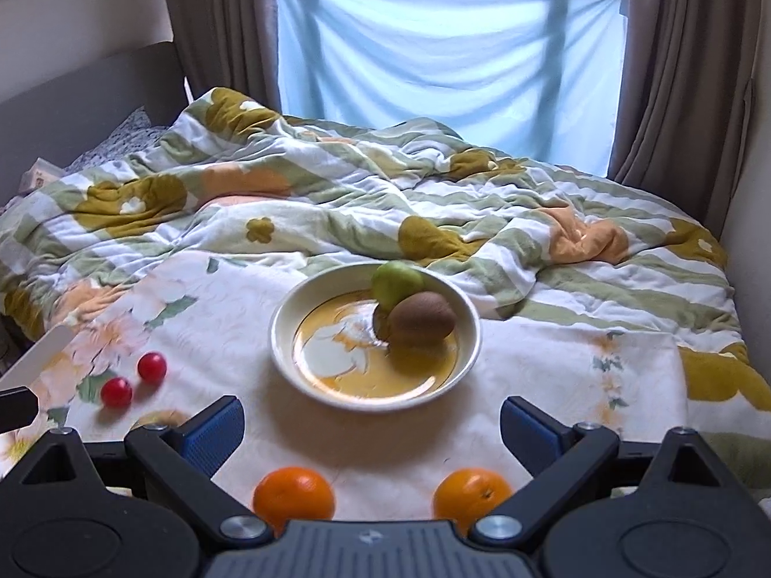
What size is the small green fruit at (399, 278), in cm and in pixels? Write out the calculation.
Actual size ≈ 4.9 cm
Endpoints: (373, 295), (415, 269)
Apparent size = sqrt((415 - 373)^2 + (295 - 269)^2) = 49 px
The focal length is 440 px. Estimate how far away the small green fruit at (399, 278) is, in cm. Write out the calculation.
Depth = focal length * actual size / apparent size = 440 * 4.9 / 49 = 44.0 cm
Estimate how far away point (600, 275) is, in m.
0.795
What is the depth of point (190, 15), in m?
1.329
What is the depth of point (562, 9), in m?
1.077
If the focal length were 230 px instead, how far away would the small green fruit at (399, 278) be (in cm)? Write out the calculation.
Depth = focal length * actual size / apparent size = 230 * 4.9 / 49 = 23.0 cm
